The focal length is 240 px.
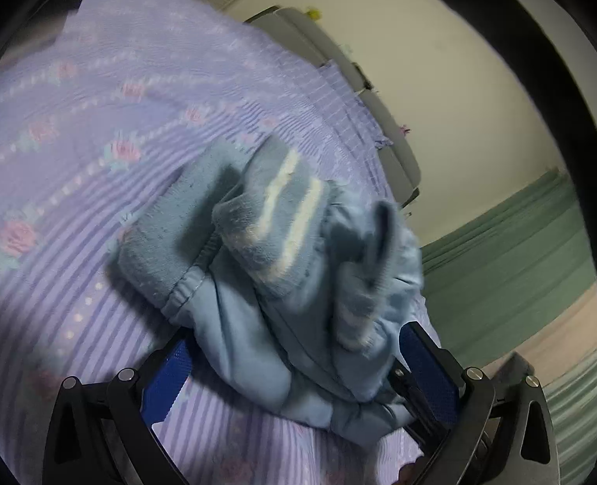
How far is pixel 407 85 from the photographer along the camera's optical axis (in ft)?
4.739

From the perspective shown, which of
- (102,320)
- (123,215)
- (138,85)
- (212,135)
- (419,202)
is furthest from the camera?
(419,202)

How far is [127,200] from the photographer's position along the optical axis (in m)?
0.089

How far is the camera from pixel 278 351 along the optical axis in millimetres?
100

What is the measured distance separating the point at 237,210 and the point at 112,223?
5.7cm

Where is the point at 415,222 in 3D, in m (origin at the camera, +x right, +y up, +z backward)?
(1.110, 0.198, -2.085)

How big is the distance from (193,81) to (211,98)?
0.032 metres

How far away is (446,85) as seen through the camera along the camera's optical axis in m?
1.358

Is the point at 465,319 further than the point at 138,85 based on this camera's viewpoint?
Yes

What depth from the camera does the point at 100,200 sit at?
7.6 centimetres

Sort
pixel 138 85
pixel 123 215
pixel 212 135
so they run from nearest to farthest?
pixel 123 215 → pixel 138 85 → pixel 212 135

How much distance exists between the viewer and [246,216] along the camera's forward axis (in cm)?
8.1

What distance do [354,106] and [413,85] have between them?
0.699 metres

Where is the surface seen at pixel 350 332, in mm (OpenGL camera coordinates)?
(22, -38, -94)

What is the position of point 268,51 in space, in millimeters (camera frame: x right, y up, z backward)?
(-136, 863, -820)

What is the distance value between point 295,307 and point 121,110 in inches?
6.16

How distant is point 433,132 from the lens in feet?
5.283

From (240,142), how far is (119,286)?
6.72 inches

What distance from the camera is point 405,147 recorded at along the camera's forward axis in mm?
1557

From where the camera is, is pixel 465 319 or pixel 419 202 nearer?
pixel 465 319

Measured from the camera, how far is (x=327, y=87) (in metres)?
1.078

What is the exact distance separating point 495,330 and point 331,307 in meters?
1.657

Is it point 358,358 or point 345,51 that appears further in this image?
point 345,51
